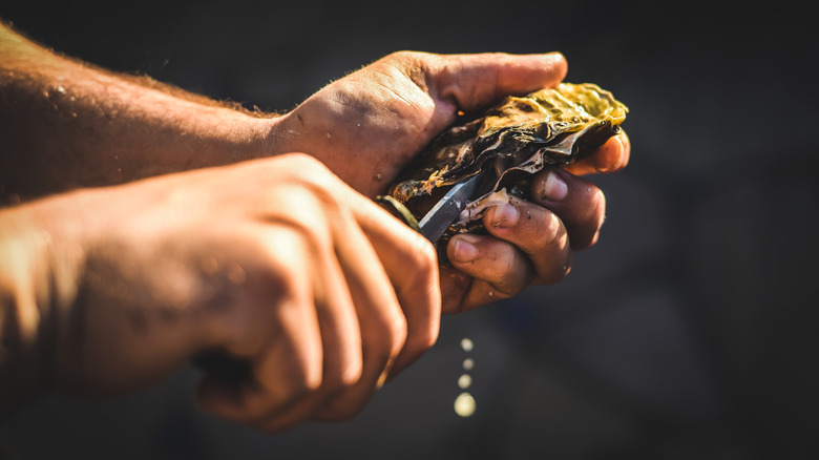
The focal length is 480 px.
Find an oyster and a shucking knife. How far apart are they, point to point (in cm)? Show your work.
Oyster: pixel (509, 148), depth: about 18.6 cm
Shucking knife: pixel (448, 208), depth: about 18.7 cm
Offset across the image: about 3.3 cm
Depth offset = 18.7 - 18.6 = 0.1 cm
Distance = sqrt(offset across the image^2 + depth offset^2) = sqrt(3.3^2 + 0.1^2) = 3.3 cm
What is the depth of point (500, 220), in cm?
19.9
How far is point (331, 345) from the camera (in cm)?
12.2
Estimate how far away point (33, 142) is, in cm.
22.2
